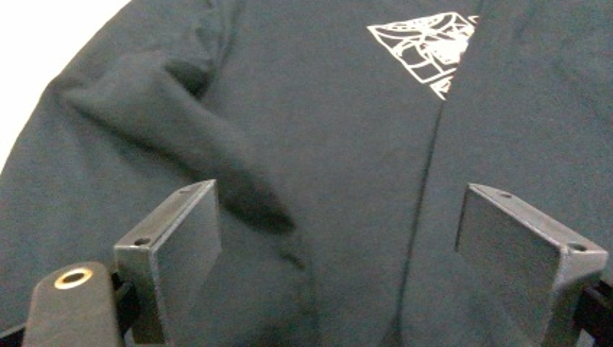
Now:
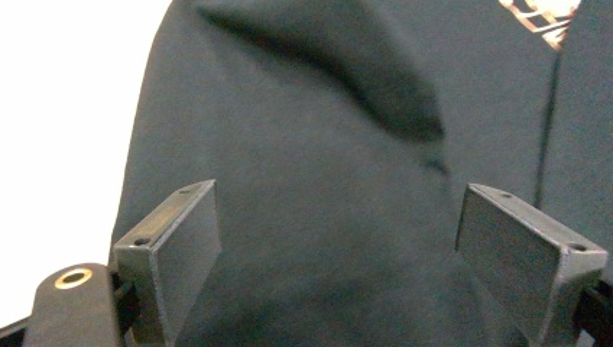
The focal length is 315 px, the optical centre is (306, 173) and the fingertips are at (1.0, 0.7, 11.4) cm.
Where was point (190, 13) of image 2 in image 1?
[61, 105]
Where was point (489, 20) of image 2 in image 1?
[374, 76]
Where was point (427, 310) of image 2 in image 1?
out of view
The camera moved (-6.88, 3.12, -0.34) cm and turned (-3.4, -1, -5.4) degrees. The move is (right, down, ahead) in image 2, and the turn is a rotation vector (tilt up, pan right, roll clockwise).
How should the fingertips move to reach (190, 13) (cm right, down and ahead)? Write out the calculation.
In image 1: (61, 105)
Lens distortion: small
With the camera's turn undone = (61, 105) rotated by (3.4, 1, 5.4) degrees = (74, 63)
Disparity in x = 74 - 190 = -116 px
Pixels from centre = 74 - 306 = -232 px
Depth = (focal length * move right - pixels from centre * move ahead) / disparity = (315 * (-6.88) - (-232) * (-0.34)) / (-116) = (-2167.2 - 78.88) / (-116) = -2246.08 / (-116) = 19.4 cm
Right of the camera: about -7.2 cm
Down from the camera: about -10.0 cm
From the fingertips = (right, down, depth) - fingertips = (-7.2, -10.0, 19.4) - (1.0, 0.7, 11.4) = (-8.2, -10.7, 8.0) cm
If I closed now, would that point be between the fingertips? no
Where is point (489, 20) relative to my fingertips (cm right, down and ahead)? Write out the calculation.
In image 1: (374, 76)
Lens distortion: small
With the camera's turn undone = (374, 76) rotated by (3.4, 1, 5.4) degrees = (391, 62)
Disparity in x = 391 - 489 = -98 px
Pixels from centre = 391 - 306 = 85 px
Depth = (focal length * move right - pixels from centre * move ahead) / disparity = (315 * (-6.88) - 85 * (-0.34)) / (-98) = (-2167.2 - (-28.9)) / (-98) = -2138.3 / (-98) = 21.8 cm
Right of the camera: about 12.8 cm
Down from the camera: about -10.7 cm
From the fingertips = (right, down, depth) - fingertips = (12.8, -10.7, 21.8) - (1.0, 0.7, 11.4) = (11.8, -11.4, 10.4) cm
If I closed now, would that point be between the fingertips? no
